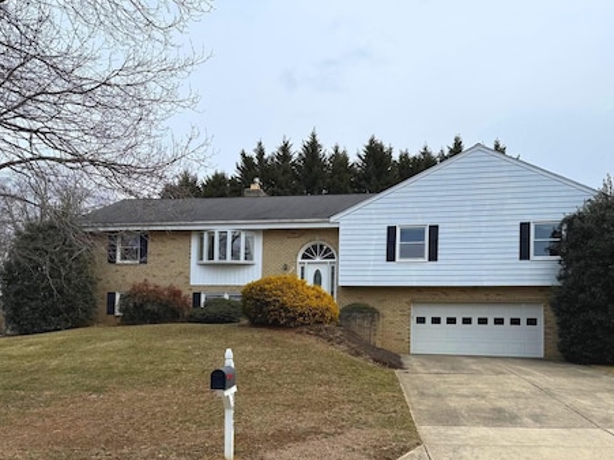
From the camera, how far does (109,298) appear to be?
1063 inches

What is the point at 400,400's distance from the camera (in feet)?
37.6

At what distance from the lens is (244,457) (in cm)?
774

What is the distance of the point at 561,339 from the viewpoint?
65.7 feet

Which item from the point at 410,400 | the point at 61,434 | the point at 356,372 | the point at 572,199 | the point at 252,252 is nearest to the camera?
the point at 61,434

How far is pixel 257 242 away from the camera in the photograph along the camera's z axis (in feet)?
84.0

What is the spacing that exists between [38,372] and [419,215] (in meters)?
12.9

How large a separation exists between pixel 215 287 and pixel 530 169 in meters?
11.9

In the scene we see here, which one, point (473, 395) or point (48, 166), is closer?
point (48, 166)

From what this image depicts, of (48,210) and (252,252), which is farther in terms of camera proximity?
(252,252)

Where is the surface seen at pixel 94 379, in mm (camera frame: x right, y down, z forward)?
(-4144, 2910, 13639)

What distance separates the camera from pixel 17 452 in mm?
8211

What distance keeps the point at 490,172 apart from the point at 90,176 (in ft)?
50.3

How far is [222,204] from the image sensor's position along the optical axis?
28825mm

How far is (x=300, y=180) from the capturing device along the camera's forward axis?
47.6 meters

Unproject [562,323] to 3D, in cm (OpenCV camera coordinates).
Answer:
(739, 269, 1993)

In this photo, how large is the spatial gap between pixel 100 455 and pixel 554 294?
623 inches

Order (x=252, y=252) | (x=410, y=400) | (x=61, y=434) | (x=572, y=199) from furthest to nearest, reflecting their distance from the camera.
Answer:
(x=252, y=252) > (x=572, y=199) > (x=410, y=400) > (x=61, y=434)

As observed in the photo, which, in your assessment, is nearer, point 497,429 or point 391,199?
point 497,429

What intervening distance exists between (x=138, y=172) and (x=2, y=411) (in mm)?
4449

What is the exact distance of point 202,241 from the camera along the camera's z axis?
1038 inches

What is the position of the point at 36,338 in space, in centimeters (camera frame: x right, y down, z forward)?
(-813, 325, 2102)

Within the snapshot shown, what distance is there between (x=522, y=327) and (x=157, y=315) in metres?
12.4
